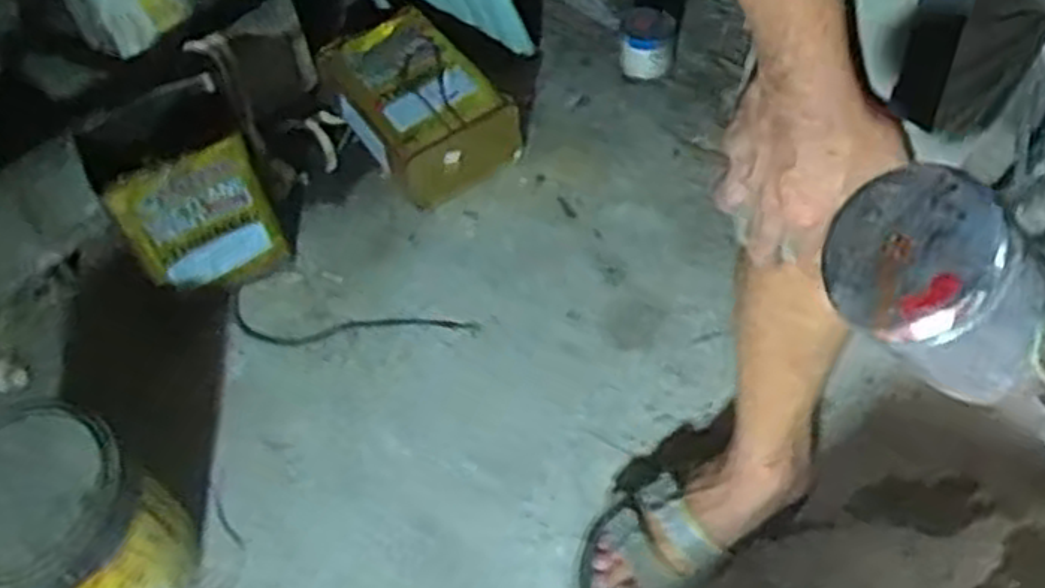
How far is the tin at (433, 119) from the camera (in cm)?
134.9
